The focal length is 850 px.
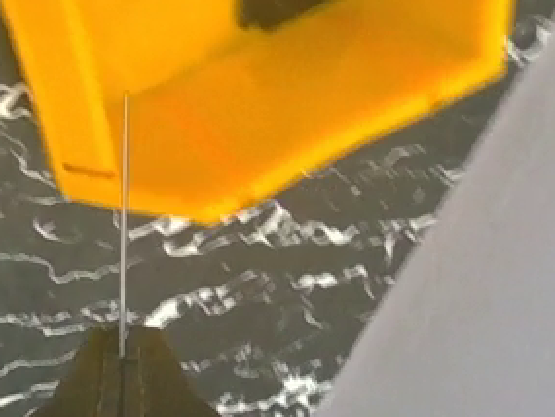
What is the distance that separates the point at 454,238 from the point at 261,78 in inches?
9.17

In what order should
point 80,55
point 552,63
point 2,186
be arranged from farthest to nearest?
point 552,63 > point 2,186 > point 80,55

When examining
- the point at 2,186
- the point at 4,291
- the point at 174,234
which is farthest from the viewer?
the point at 174,234

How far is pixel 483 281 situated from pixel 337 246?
0.09 metres

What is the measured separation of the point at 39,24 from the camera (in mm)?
272

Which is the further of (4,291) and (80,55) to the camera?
(4,291)

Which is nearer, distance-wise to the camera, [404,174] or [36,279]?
[36,279]

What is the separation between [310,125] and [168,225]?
113 mm

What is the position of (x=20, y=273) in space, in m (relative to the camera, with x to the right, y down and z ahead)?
(-0.120, 0.030, 0.381)

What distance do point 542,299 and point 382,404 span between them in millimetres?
133

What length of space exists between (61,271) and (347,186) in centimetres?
17.1

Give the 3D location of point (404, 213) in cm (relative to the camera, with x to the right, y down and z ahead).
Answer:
(7.3, 0.3, 52.9)

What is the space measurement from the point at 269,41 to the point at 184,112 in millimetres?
57

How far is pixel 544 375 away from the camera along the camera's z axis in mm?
498

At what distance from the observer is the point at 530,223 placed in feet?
1.68

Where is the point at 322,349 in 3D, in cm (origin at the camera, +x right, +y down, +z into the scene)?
(2.7, 9.3, 56.8)

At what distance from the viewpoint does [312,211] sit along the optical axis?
0.48m

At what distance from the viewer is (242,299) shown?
0.49 meters

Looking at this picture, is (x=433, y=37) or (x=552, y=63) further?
(x=552, y=63)

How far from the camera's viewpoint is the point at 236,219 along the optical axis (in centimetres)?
44.6

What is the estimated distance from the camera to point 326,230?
19.51 inches

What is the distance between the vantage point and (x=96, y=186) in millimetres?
321

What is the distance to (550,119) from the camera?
19.92 inches
